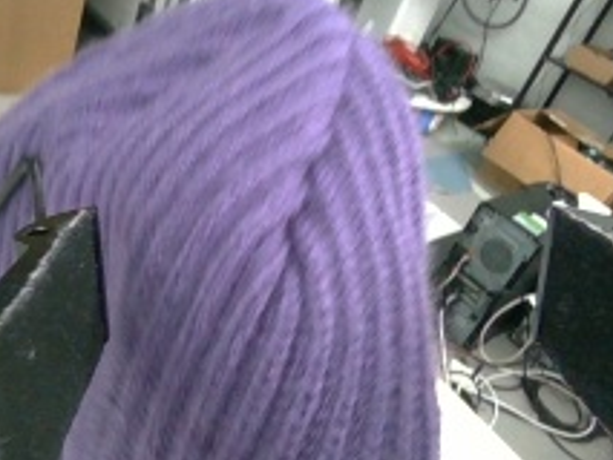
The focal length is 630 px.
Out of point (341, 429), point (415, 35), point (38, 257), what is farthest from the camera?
point (415, 35)

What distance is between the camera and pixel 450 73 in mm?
3046

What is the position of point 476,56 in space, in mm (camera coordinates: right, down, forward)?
(854, -886, 3239)

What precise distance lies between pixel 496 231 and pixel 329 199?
1.421 m

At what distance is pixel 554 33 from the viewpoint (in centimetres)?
280.9

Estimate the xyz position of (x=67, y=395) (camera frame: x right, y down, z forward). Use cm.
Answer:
(-3.3, 2.3, 8.3)

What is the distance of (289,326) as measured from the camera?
0.107 meters

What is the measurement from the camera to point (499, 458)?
1.322ft

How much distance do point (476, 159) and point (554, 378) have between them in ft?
4.496

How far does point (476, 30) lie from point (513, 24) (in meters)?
0.183

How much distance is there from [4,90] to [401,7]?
69.50 inches

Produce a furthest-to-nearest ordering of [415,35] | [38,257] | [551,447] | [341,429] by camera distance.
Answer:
[415,35] → [551,447] → [341,429] → [38,257]

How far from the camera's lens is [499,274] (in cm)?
147.9

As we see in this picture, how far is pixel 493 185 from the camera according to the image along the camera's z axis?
2.617 m

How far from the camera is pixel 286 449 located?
10.8 cm

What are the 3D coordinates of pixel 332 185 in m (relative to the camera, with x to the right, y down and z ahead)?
(0.004, -0.008, 0.114)

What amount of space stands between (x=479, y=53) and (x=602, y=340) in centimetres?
343.6

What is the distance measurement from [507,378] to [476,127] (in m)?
1.796

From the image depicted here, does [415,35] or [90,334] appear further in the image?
[415,35]

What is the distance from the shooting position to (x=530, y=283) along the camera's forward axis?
1.531 meters

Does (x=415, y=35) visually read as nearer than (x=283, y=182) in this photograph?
No

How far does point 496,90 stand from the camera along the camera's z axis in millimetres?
3226

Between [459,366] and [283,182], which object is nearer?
[283,182]
